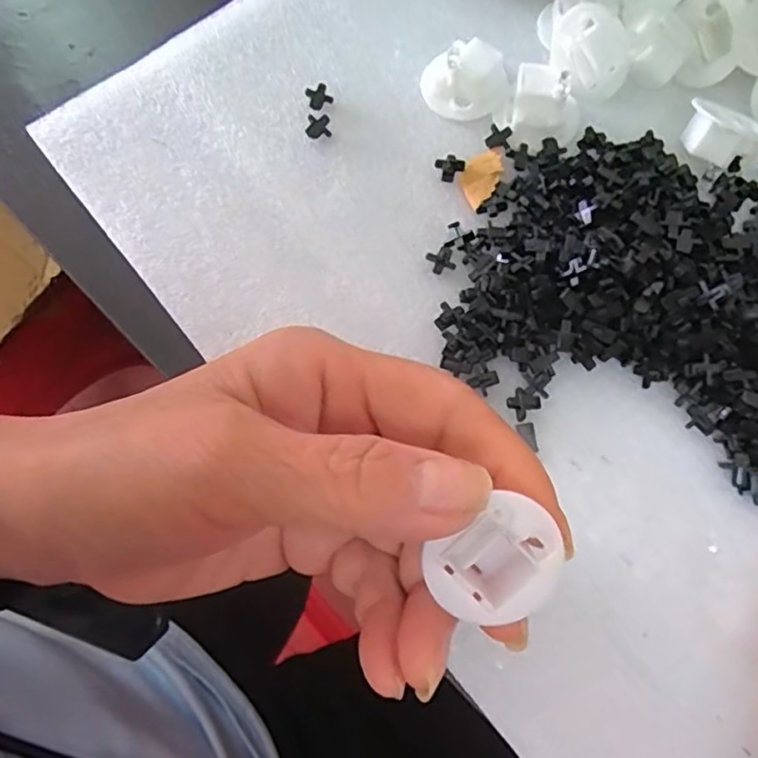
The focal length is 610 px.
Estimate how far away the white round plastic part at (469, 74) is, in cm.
22.6
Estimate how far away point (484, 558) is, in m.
0.142
